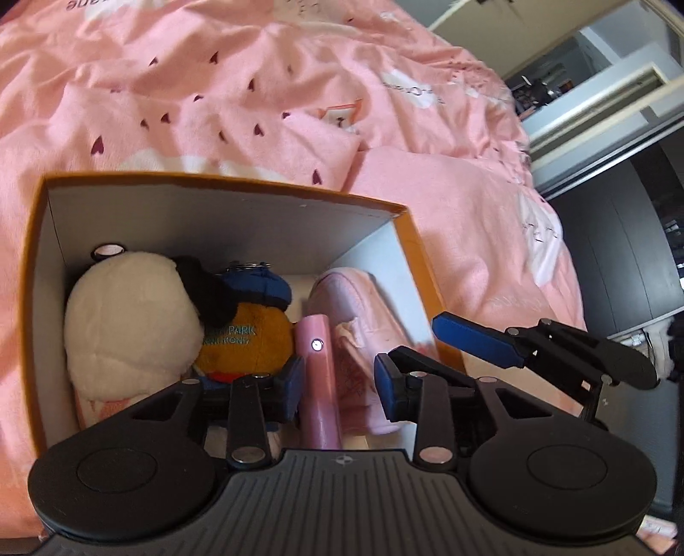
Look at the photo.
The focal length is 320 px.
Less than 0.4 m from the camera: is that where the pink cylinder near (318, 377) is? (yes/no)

Yes.

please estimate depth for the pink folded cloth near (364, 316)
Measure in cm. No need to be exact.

20 cm.

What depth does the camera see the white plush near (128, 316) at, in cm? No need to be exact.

12 cm.

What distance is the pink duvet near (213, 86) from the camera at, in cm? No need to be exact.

25 cm.

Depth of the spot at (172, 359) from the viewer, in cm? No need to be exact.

13 cm.

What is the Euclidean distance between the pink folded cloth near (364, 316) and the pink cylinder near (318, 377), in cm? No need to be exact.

5 cm.

